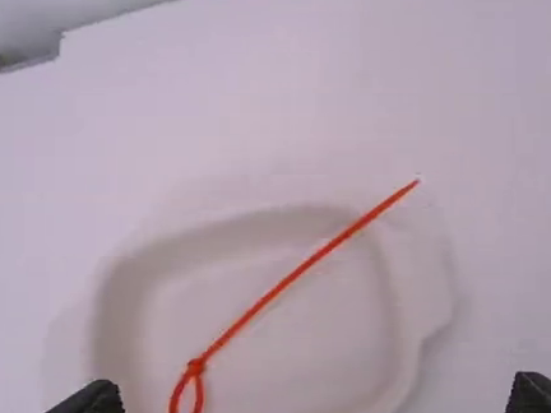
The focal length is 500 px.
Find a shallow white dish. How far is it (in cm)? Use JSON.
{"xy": [324, 365], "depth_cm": 30.0}
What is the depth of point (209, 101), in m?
0.402
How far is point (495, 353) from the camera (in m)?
0.289
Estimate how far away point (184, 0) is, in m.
0.456
